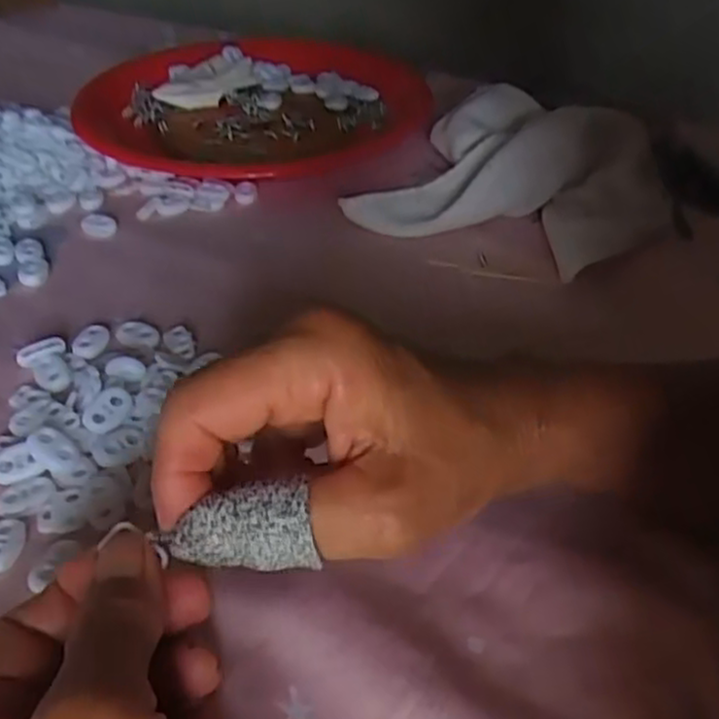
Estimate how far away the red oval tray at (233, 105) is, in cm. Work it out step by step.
Edge pixels: (71, 109), (431, 109)
Physical size ≈ 27.5 cm
Size in the image = 431 - 71 = 360 px
Focal length ≈ 770 px
Distance from the camera = focal length * physical size / size in the image = 770 * 27.5 / 360 = 58.8 cm
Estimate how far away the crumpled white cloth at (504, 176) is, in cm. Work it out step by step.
Edge pixels: (340, 199), (669, 221)
Physical size ≈ 19.9 cm
Size in the image = sqrt((669 - 340)^2 + (221 - 199)^2) = 330 px
Distance from the camera = focal length * physical size / size in the image = 770 * 19.9 / 330 = 46.4 cm
